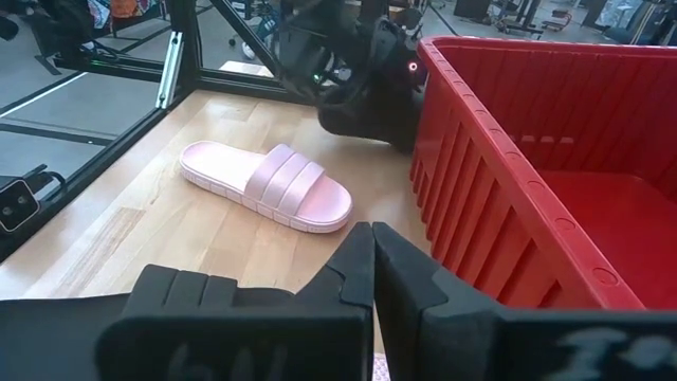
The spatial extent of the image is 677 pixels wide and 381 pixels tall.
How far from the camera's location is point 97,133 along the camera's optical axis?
1.98 metres

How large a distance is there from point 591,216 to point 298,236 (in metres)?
0.43

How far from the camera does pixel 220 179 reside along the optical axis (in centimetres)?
44.6

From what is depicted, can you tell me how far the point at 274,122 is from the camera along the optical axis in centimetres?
64.4

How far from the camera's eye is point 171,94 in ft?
2.12

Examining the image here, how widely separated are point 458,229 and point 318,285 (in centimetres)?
29.2

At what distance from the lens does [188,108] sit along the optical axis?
64.5 cm

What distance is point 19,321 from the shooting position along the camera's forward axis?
271mm

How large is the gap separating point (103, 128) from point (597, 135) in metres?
2.36

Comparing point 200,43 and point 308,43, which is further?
point 200,43

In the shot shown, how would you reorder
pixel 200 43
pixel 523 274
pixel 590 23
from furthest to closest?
pixel 590 23, pixel 200 43, pixel 523 274

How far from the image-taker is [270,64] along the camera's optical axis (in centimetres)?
68.0

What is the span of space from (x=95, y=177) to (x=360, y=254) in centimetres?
51.2

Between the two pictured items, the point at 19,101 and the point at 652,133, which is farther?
the point at 19,101

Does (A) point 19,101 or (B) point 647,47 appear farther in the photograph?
(A) point 19,101

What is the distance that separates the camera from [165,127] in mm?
584

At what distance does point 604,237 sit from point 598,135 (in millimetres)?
183

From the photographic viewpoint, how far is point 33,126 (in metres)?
1.97

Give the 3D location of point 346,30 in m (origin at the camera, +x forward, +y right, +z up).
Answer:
(0.429, 0.011, 0.200)

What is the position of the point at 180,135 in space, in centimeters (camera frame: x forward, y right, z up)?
(56.7, -26.0, 8.9)

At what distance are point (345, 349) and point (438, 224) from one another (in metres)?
0.38

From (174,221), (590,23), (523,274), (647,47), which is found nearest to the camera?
(523,274)

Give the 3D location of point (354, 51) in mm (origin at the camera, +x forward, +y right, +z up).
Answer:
(449, 23, 181)
